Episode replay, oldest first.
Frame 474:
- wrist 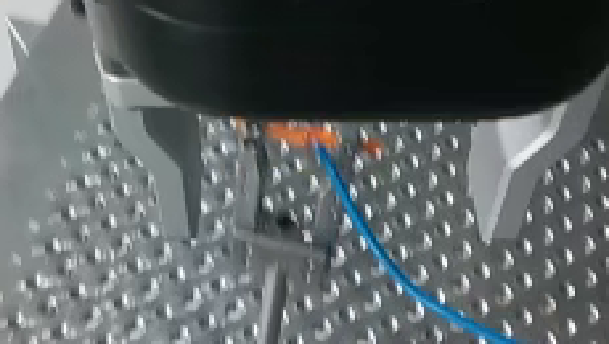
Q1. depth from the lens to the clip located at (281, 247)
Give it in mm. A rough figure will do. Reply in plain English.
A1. It's roughly 237 millimeters from the lens.

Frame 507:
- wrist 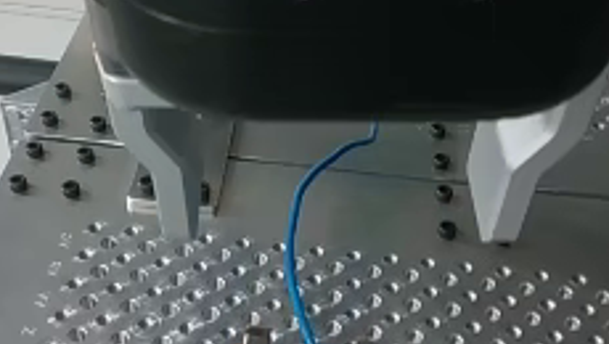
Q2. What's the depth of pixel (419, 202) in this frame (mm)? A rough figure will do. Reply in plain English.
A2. About 467 millimeters.

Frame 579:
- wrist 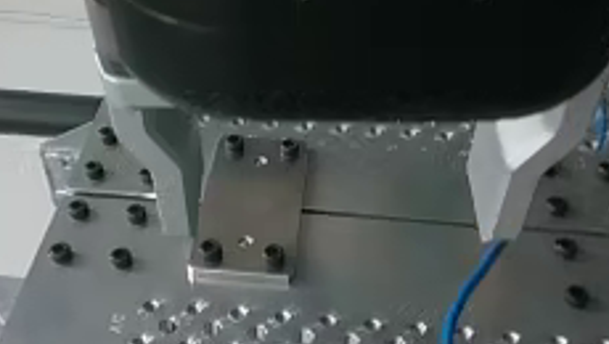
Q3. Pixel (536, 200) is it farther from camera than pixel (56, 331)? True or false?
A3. True.

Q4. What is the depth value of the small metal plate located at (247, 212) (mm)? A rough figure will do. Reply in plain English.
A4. Roughly 401 millimeters from the viewpoint.

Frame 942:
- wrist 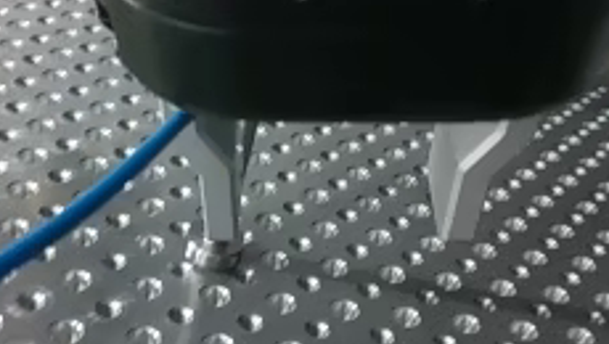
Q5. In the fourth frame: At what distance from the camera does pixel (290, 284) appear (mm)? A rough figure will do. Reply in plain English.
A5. Pixel (290, 284) sits about 246 millimeters away.

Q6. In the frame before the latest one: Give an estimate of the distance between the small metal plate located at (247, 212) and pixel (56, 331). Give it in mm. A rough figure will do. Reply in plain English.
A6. ~107 millimeters

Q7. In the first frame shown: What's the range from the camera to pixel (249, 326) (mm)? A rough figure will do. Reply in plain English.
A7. Depth: 354 millimeters.

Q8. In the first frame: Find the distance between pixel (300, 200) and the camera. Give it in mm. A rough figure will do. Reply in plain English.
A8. Looks like 404 millimeters.

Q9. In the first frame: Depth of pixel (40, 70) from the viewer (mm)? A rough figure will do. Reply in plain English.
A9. The depth is 443 millimeters.

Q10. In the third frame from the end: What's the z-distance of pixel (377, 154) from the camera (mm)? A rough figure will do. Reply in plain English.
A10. I'd say 496 millimeters.

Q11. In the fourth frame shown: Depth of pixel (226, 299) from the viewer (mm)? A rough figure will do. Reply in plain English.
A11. The camera is 234 millimeters from pixel (226, 299).

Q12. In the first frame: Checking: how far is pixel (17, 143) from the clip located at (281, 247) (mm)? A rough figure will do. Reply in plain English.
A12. I'd say 224 millimeters.

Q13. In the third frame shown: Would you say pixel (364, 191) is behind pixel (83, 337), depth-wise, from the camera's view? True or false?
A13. True.

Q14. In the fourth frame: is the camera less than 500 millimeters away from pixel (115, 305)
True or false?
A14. True.

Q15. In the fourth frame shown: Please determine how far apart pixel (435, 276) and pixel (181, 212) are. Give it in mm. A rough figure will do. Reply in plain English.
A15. Somewhere around 87 millimeters.

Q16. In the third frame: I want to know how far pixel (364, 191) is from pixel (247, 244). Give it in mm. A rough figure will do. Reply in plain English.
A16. Straight line: 72 millimeters.

